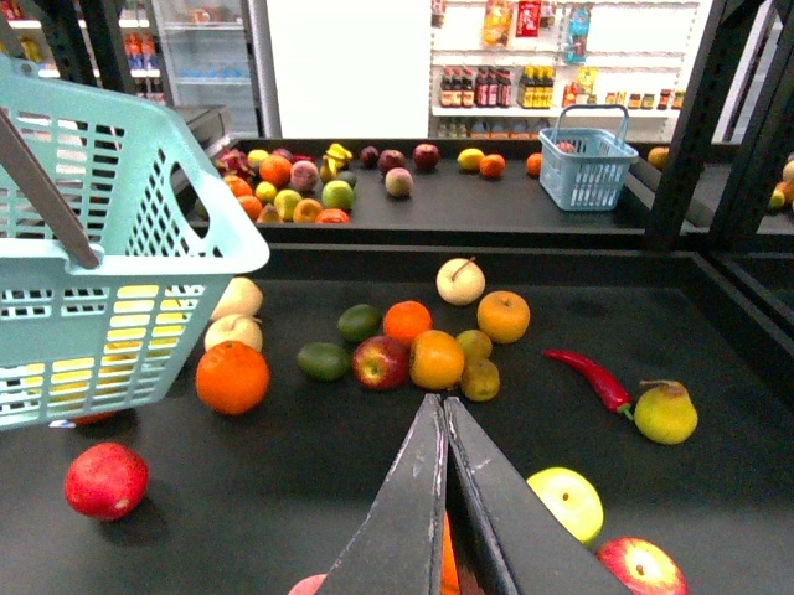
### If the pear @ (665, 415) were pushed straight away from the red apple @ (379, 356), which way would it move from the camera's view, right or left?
right

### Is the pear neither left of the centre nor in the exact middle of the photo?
yes

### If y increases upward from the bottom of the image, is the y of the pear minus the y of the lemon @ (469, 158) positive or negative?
negative

